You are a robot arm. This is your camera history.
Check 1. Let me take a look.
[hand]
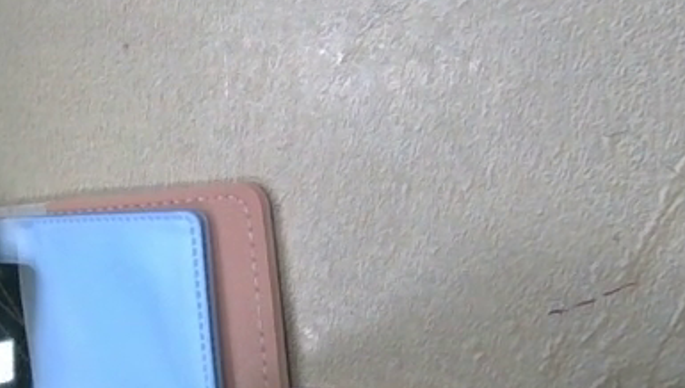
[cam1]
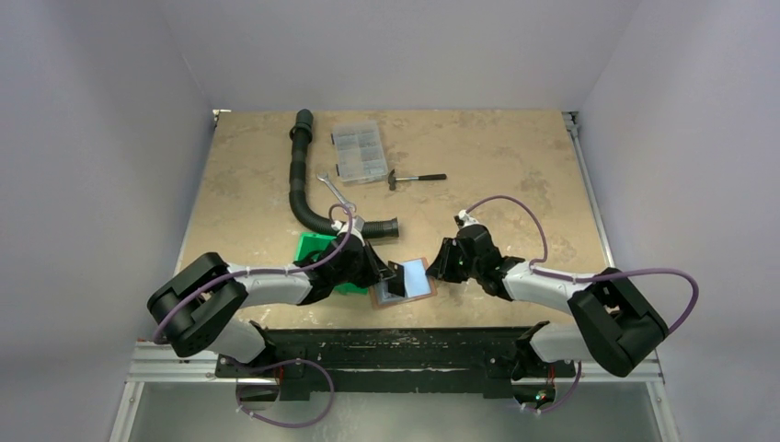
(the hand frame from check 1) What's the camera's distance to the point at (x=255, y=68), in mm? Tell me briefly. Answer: Somewhere near 149 millimetres.
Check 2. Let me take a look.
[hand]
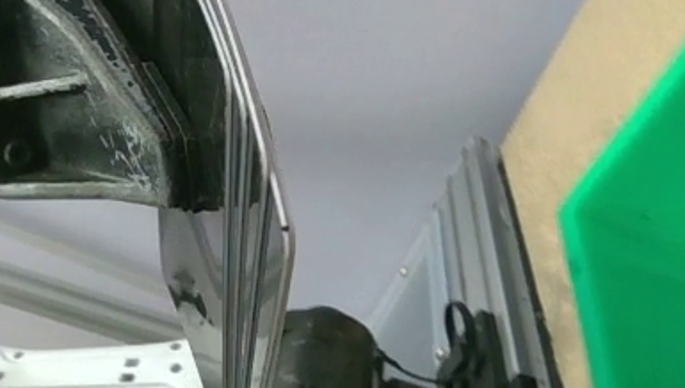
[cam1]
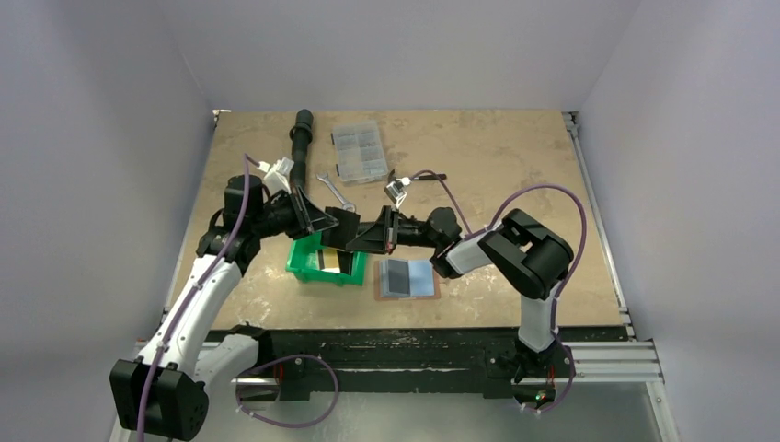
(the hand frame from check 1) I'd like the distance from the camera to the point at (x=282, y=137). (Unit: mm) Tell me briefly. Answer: About 147 millimetres from the camera.
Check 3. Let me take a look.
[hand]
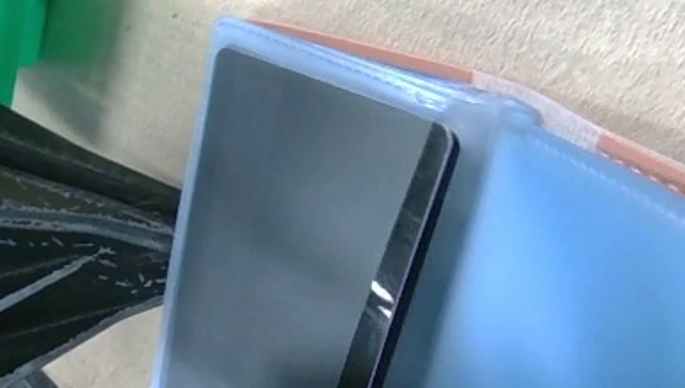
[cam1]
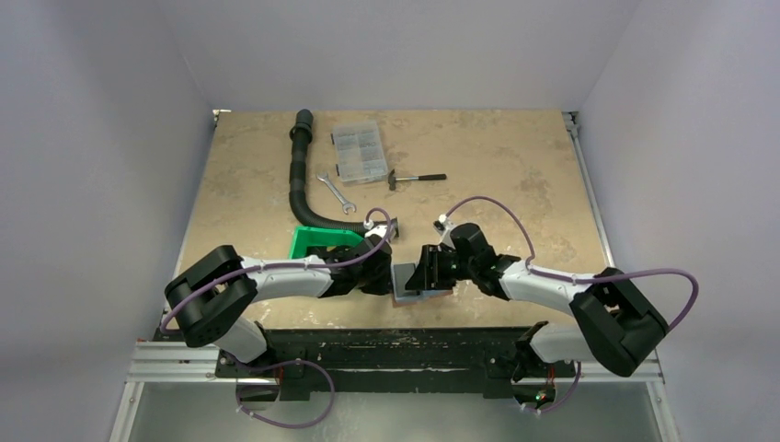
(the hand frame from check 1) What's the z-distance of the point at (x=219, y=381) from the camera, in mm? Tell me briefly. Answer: 154 millimetres or so.
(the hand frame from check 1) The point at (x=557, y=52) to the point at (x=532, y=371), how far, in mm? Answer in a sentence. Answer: It comes to 51 millimetres.
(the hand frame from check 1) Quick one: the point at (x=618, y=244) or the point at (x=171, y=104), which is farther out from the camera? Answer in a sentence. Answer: The point at (x=171, y=104) is the farther one.
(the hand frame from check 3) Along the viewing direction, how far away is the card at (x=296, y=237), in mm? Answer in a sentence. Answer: The depth is 146 millimetres.
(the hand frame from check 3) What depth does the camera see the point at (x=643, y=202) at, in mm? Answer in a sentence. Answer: Its depth is about 107 millimetres.
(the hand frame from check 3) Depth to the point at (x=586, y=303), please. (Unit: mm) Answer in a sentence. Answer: It's 112 millimetres away.
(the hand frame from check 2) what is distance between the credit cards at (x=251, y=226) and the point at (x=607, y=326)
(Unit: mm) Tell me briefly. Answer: Somewhere around 156 millimetres.
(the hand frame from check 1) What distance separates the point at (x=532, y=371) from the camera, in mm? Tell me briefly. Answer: About 130 millimetres from the camera.
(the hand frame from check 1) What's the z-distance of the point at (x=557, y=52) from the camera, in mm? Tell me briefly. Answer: Around 124 millimetres.
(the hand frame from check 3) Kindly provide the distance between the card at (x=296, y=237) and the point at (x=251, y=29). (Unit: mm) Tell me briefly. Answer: roughly 41 millimetres
